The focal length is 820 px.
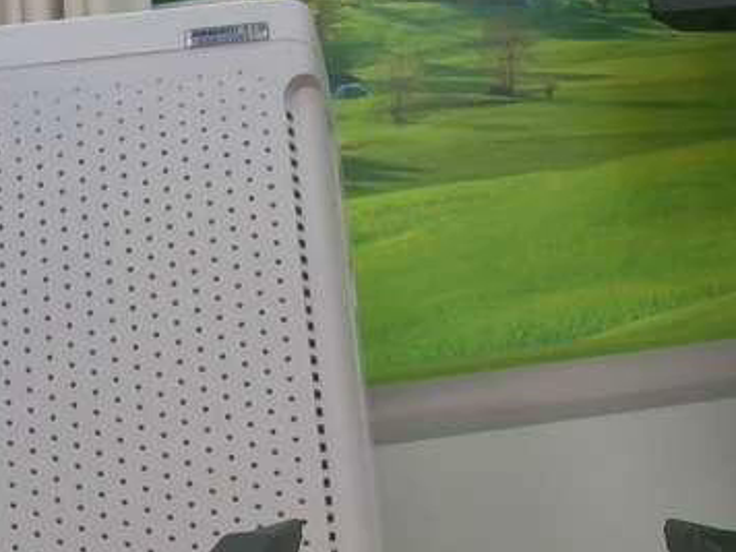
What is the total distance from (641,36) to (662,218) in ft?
0.964

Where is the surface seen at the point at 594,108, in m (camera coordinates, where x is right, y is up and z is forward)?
(0.346, 0.254, 1.241)

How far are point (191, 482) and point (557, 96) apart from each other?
0.866 m

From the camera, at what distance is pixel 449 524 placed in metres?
1.113

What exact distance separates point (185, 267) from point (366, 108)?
659 mm

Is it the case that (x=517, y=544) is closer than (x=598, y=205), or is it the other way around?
(x=517, y=544)

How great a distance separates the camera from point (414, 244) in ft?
3.974

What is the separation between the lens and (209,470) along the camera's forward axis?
2.083 ft

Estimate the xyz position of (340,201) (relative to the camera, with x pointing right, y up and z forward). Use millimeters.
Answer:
(-23, 64, 733)

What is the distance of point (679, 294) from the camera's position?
116.4 centimetres

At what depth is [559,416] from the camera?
3.727 ft

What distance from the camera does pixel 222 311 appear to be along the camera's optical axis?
665 millimetres

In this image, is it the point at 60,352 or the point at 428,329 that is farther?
the point at 428,329

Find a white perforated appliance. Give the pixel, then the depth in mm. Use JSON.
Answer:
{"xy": [50, 381], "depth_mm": 659}

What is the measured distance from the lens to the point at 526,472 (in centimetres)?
112.2

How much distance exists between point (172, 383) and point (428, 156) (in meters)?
0.691

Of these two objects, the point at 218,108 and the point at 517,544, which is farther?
the point at 517,544

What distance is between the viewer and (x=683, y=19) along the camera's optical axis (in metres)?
0.997
